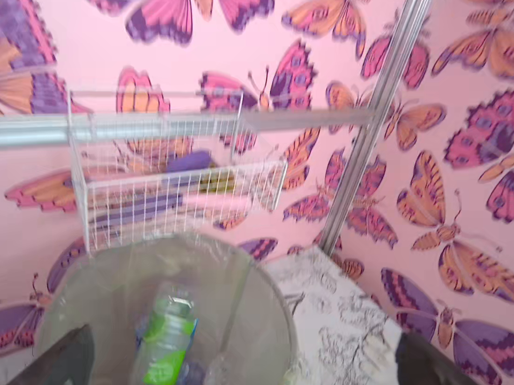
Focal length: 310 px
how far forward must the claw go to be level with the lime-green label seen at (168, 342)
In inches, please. 7.2
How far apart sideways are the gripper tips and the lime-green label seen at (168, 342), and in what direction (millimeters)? left 91
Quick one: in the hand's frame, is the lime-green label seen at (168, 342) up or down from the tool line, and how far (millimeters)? down 249
